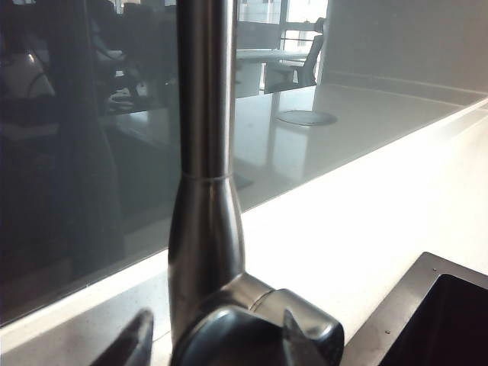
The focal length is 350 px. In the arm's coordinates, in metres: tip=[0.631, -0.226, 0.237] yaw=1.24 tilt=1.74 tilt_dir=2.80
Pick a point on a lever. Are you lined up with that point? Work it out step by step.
Lever: at (259, 329)
Spot straight below the gripper: (216, 322)
Offset right in the image ~ 0.012 m
Offset up in the image ~ 0.005 m (measured parallel to the ground, though from here the point appears below the landing spot)
Image right, in the arm's axes = (cos(yaw), sin(yaw)) = (cos(1.24), sin(1.24)) = (0.325, 0.946)
Image up, in the arm's axes = (-sin(yaw), cos(yaw)) = (-0.946, 0.325)
Move = offset right * image right + offset up * image up = 0.012 * (0.325, 0.946) + 0.005 * (-0.946, 0.325) = (-0.001, 0.013) m
New position = tip + move = (0.631, -0.226) + (-0.001, 0.013) = (0.630, -0.213) m
Length of the move = sqrt((-0.001)**2 + 0.013**2) = 0.013 m
Lined up (within 0.02 m)? 0.013 < 0.02, so yes
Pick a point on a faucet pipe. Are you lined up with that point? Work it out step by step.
Faucet pipe: at (204, 152)
Spot straight below the gripper: (216, 322)
Offset right in the image ~ -0.011 m
Offset up in the image ~ 0.075 m
Image right, in the arm's axes = (cos(yaw), sin(yaw)) = (cos(1.24), sin(1.24)) = (0.325, 0.946)
Image up, in the arm's axes = (-sin(yaw), cos(yaw)) = (-0.946, 0.325)
Move = offset right * image right + offset up * image up = -0.011 * (0.325, 0.946) + 0.075 * (-0.946, 0.325) = (-0.075, 0.014) m
New position = tip + move = (0.631, -0.226) + (-0.075, 0.014) = (0.556, -0.212) m
Length of the move = sqrt((-0.075)**2 + 0.014**2) = 0.076 m
Lined up (within 0.02 m)? 0.076 >= 0.02, so no
